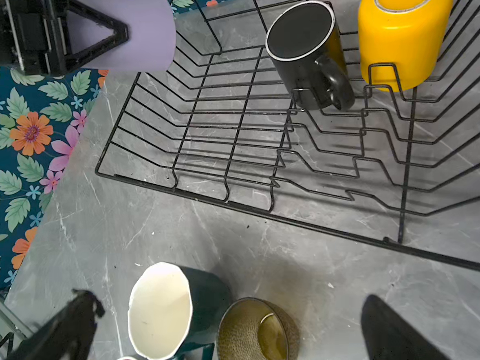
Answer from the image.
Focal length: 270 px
Counting objects from the left edge of the photo, would the black mug seen at x=302, y=37 be counted before the yellow mug seen at x=408, y=2? Answer: yes
With x set to the yellow mug seen at x=408, y=2's center column, would img[:, :x] contain the black mug seen at x=302, y=37's center? Answer: yes
If the dish rack seen at x=391, y=173 were shoved to the left across the picture, would it head toward the middle or the edge? Answer: the middle
